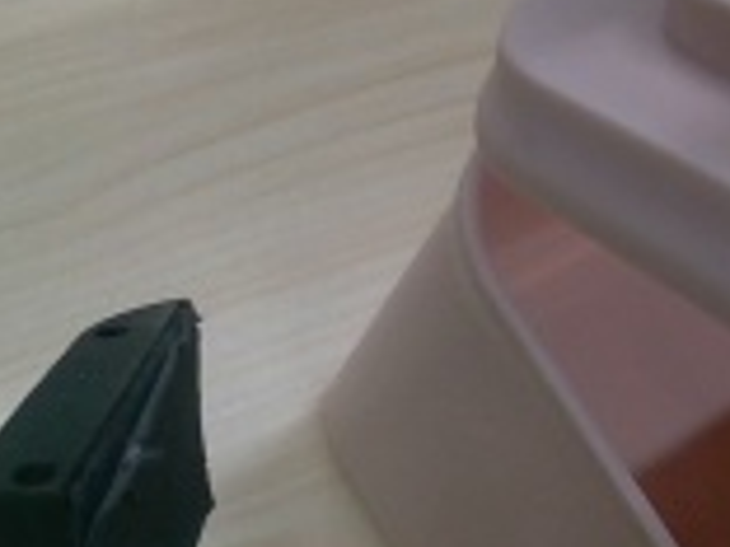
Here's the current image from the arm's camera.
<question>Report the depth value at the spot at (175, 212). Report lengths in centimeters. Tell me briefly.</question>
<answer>In this image, the depth of the spot at (175, 212) is roughly 28.6 centimeters.</answer>
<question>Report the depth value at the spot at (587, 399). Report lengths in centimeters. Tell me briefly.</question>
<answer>In this image, the depth of the spot at (587, 399) is roughly 29.2 centimeters.</answer>
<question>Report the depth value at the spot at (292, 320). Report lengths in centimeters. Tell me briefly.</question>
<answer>In this image, the depth of the spot at (292, 320) is roughly 28.2 centimeters.</answer>
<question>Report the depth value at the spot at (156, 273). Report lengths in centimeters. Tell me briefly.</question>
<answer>In this image, the depth of the spot at (156, 273) is roughly 27.7 centimeters.</answer>
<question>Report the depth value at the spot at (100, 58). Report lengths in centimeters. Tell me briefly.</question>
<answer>In this image, the depth of the spot at (100, 58) is roughly 29.8 centimeters.</answer>
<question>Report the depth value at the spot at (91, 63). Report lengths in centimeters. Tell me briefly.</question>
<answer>In this image, the depth of the spot at (91, 63) is roughly 29.7 centimeters.</answer>
